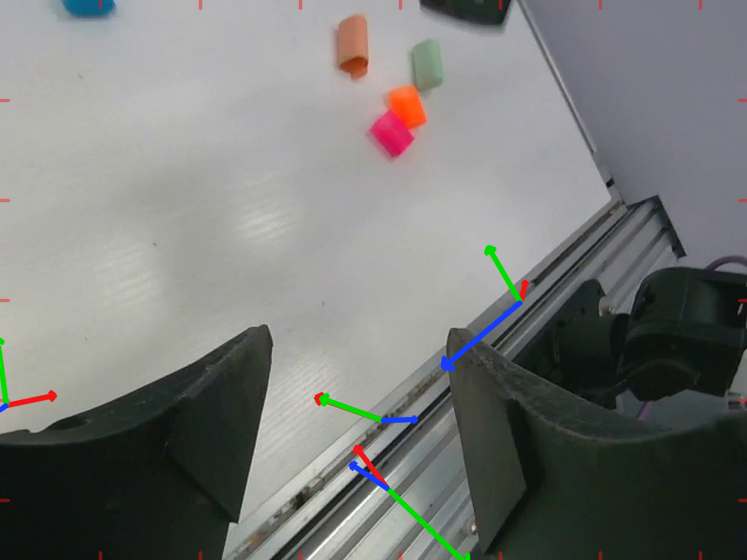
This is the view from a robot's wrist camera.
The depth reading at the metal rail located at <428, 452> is 0.328 metres.
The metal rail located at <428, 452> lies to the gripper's right.
